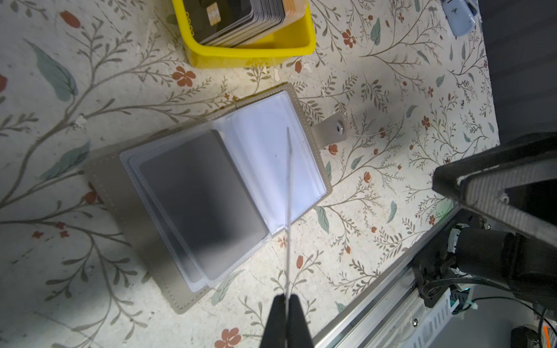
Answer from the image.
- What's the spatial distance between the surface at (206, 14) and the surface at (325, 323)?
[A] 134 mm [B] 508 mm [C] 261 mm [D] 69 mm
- C
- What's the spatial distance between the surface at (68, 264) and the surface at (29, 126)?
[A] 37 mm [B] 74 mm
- B
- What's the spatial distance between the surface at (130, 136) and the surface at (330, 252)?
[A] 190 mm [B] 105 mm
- A
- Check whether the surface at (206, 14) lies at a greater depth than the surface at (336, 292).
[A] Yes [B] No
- B
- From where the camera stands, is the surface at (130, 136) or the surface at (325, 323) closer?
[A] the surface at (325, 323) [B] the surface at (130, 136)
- B
